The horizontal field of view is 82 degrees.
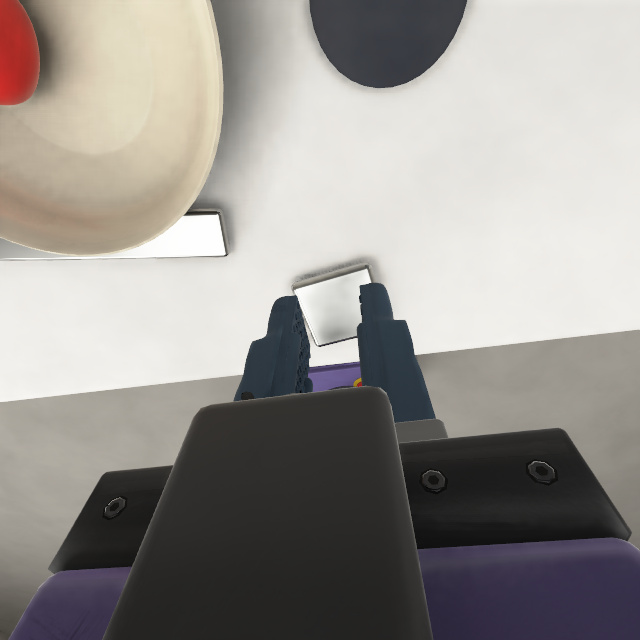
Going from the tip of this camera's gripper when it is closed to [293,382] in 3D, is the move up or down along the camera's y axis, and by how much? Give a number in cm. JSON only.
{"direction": "down", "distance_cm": 2.0}

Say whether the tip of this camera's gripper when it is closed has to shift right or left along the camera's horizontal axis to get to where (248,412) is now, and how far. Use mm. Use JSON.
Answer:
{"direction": "left", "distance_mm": 17}

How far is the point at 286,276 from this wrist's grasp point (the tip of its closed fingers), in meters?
0.094

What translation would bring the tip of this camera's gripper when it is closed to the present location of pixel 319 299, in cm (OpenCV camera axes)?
(-0.6, -1.2, 8.4)

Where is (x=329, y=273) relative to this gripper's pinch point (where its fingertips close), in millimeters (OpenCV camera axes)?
(0, -29, 77)

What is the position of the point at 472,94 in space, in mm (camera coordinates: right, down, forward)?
(77, -114, 184)

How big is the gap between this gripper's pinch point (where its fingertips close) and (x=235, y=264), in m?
0.108

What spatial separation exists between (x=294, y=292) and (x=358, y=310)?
1.76 inches

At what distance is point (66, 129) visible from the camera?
192 millimetres

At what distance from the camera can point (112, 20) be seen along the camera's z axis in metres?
0.167

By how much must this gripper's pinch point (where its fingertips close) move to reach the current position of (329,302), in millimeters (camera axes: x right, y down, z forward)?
(1, -10, 85)

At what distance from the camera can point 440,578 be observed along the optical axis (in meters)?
0.051

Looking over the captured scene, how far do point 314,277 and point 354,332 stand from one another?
0.050m

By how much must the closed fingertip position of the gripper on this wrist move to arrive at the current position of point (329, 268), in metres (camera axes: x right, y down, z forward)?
(0.000, -0.033, 0.081)

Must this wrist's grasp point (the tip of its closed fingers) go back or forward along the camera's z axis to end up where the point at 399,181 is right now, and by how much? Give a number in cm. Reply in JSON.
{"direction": "forward", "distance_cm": 5.0}

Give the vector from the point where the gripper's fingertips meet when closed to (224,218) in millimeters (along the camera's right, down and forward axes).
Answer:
(-64, -61, 65)

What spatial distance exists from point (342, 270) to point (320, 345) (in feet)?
0.198

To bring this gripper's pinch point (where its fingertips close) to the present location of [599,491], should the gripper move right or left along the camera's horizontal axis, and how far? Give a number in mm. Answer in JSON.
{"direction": "right", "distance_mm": 38}

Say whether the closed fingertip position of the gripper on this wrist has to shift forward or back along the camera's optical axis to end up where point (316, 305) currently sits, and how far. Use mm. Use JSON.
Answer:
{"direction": "forward", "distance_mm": 87}

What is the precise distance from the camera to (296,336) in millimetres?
128
